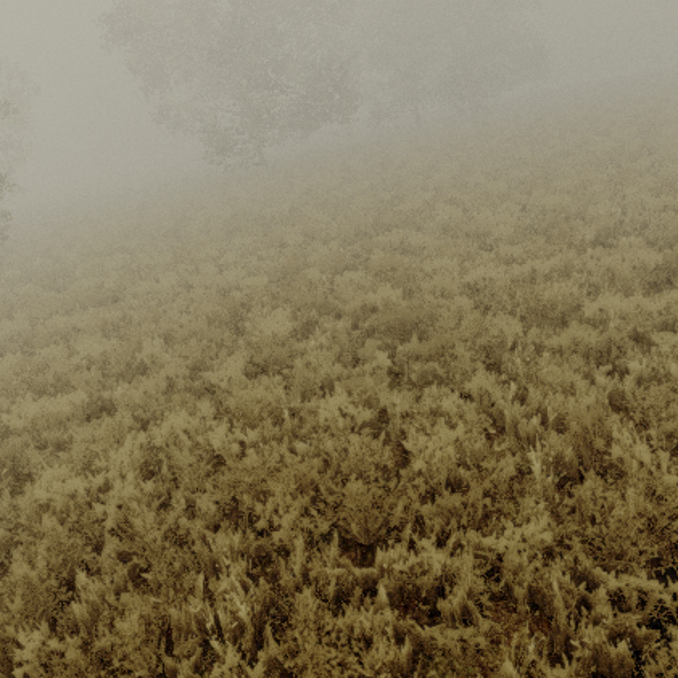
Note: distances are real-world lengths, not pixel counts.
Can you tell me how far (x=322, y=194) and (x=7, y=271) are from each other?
1083 centimetres

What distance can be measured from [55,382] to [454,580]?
661 centimetres

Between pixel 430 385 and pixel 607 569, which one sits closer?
pixel 607 569

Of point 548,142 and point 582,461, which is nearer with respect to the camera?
point 582,461

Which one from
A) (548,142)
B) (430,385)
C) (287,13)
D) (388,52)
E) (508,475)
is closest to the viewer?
(508,475)

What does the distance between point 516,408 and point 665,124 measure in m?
19.4

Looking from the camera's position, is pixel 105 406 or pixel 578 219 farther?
pixel 578 219

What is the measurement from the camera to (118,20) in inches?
1048

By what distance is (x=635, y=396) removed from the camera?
5616 mm

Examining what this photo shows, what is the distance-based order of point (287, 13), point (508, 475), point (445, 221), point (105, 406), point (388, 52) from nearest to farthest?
point (508, 475) < point (105, 406) < point (445, 221) < point (287, 13) < point (388, 52)

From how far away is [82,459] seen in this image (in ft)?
18.1

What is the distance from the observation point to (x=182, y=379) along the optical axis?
7.15m

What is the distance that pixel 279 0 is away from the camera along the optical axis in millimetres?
30917

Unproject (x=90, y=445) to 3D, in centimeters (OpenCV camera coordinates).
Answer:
(-276, 118, 545)

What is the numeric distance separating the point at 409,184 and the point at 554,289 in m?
11.9

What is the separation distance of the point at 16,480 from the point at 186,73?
30.5m

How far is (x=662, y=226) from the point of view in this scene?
9.36 meters

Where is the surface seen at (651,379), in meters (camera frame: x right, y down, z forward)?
(3.24, 0.42, 5.82)

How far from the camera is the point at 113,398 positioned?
7.02 metres

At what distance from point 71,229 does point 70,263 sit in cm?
622

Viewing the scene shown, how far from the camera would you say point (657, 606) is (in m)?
3.67

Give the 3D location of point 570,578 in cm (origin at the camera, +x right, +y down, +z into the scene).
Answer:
(158, 166, 378)

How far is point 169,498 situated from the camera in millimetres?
5243
